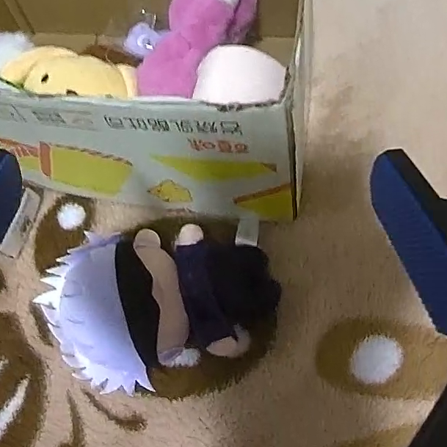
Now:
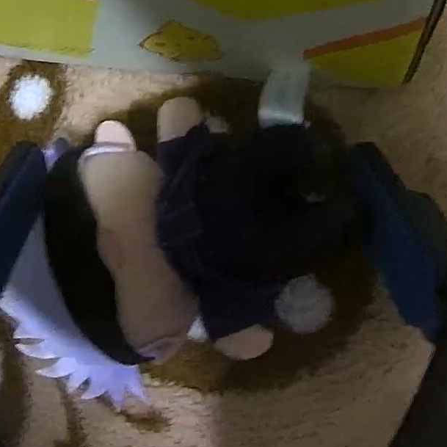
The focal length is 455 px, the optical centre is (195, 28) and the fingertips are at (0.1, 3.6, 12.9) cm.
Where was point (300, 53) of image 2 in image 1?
[231, 199]
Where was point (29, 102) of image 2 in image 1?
[70, 219]
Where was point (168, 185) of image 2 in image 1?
[182, 267]
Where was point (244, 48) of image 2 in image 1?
[203, 195]
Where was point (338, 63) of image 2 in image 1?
[253, 206]
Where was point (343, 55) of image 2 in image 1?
[255, 201]
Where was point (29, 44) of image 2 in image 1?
[78, 184]
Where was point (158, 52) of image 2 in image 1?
[158, 195]
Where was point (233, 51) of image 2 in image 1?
[198, 197]
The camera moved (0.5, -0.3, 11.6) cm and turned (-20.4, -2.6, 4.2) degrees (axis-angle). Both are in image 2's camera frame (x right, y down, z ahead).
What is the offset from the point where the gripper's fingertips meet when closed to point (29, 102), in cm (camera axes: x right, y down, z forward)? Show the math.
In image 1: (70, 219)
Lens distortion: significant, but it mostly cancels in the depth
Corrected for the turn = (70, 219) rotated by (20.4, 2.6, -4.2) degrees = (108, 53)
Shift in x = 108 − 29 = 79 px
Pixels from centre = 108 − 195 = -87 px
Depth = (focal length × move right − pixels from centre × move ahead) / shift = (455 × 0.5 − (-87) × 11.6) / 79 = (227.5 − (-1009.2)) / 79 = 1236.7 / 79 = 15.7 cm
Right of the camera ≈ -6.1 cm
Down from the camera ≈ 2.7 cm
From the fingertips = (right, down, depth) − fingertips = (-6.1, 2.7, 15.7) − (0.1, 3.6, 12.9) = (-6.2, -0.9, 2.8) cm
Between the fingers? no
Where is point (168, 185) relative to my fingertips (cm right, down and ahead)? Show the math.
In image 1: (182, 267)
Lens distortion: too large to triangulate
Estimated depth ≈ 10.7 cm
Right of the camera ≈ -0.7 cm
Down from the camera ≈ 3.9 cm
From the fingertips = (right, down, depth) − fingertips = (-0.7, 3.9, 10.7) − (0.1, 3.6, 12.9) = (-0.8, 0.3, -2.2) cm
Between the fingers? yes
